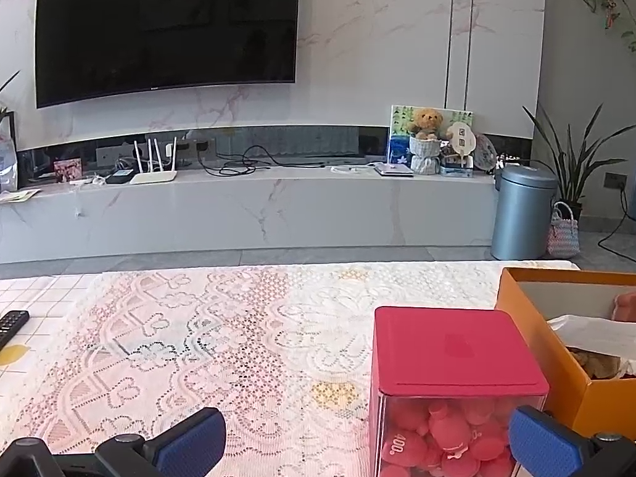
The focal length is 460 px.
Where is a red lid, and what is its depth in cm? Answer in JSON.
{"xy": [428, 350], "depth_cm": 33.2}
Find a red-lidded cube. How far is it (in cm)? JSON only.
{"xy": [452, 375], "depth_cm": 30.6}
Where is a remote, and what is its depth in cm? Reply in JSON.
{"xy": [0, 333], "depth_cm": 48.5}
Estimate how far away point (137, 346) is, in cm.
51.2
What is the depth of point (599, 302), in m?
0.50
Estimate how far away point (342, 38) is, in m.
1.76
